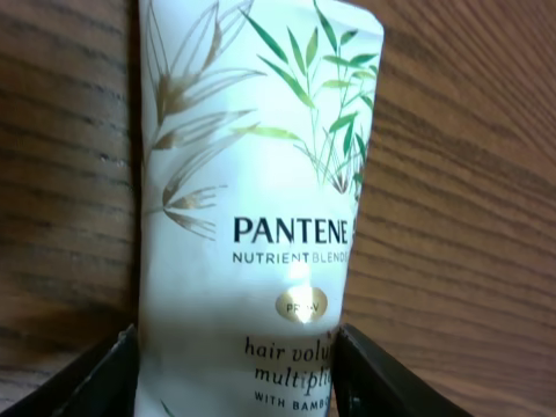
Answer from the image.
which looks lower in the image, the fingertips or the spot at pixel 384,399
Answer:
In the image, the spot at pixel 384,399 appears lower than the fingertips.
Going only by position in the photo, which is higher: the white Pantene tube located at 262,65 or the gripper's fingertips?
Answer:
The white Pantene tube located at 262,65 is higher in the photo.
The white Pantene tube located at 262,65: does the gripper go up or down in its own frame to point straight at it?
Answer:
Move up.
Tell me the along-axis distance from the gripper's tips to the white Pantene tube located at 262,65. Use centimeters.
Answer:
It's 1.2 cm.
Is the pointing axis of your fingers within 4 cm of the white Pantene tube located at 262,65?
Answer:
No.
